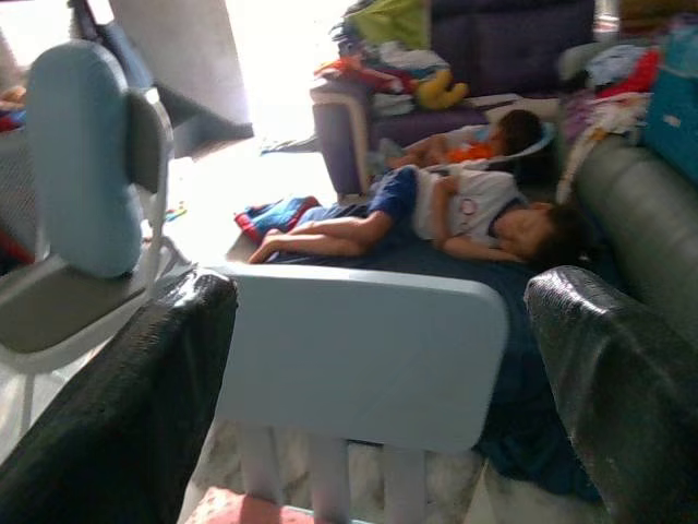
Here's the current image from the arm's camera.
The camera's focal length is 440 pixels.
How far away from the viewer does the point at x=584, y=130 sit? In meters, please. 1.269 meters
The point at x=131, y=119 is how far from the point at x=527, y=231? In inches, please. 35.1 inches
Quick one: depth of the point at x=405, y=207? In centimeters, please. 118.4 centimeters
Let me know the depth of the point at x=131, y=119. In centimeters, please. 87.4 centimeters
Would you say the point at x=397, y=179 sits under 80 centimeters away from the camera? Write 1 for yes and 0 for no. 0
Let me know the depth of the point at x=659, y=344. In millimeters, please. 66 millimeters
